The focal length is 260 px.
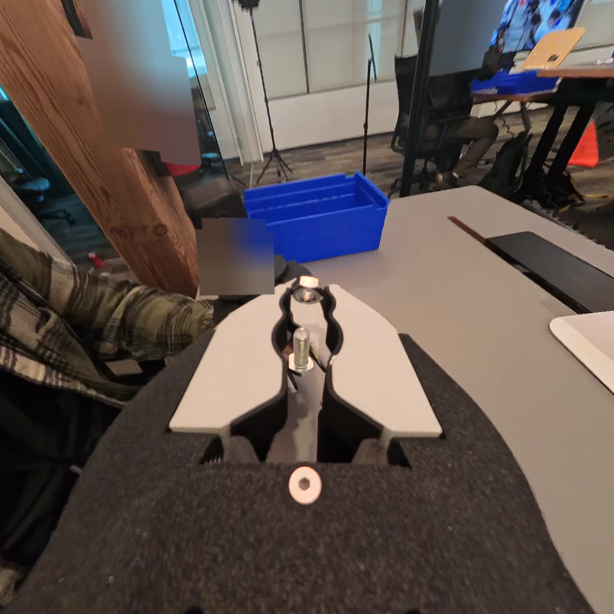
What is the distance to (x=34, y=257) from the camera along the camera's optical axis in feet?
1.083

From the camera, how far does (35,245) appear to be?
177.2 centimetres

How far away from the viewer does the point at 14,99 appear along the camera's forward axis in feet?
1.653

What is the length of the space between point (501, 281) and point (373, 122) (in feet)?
16.948

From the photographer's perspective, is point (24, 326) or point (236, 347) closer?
point (236, 347)

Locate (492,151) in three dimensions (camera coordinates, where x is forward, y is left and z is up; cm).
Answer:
(324.4, -233.3, 195.5)

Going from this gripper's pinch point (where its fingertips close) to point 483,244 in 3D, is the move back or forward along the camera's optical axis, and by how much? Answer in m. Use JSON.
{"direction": "forward", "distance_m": 0.390}

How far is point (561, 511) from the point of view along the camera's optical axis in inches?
8.59

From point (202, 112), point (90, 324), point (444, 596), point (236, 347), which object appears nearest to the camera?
point (444, 596)

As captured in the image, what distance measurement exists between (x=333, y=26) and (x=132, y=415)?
547.3 cm

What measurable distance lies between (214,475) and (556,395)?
387 mm

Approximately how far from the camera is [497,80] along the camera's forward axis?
193.8 cm

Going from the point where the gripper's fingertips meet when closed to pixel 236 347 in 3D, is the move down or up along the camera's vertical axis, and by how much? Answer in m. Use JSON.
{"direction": "down", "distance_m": 0.023}

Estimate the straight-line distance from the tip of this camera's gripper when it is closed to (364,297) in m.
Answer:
0.317

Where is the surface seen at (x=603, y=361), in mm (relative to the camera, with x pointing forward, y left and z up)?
(307, -354, -65)

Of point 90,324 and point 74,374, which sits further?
point 90,324

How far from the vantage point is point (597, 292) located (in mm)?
392

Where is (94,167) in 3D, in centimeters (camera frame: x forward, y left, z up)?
(59.0, 48.7, 32.0)

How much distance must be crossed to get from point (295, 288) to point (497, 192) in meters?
2.863

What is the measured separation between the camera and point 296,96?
163.27 inches

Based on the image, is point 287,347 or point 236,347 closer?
point 236,347

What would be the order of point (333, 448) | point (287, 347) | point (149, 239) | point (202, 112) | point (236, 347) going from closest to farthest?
point (236, 347) < point (287, 347) < point (333, 448) < point (149, 239) < point (202, 112)

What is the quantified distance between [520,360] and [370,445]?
1.211 feet

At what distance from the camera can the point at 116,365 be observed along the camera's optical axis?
0.471 meters

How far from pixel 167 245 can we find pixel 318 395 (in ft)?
2.123

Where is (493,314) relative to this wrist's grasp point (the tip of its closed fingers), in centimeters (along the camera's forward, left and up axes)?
(24.1, -27.9, -2.0)

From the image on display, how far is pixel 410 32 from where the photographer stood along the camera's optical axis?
3.812 meters
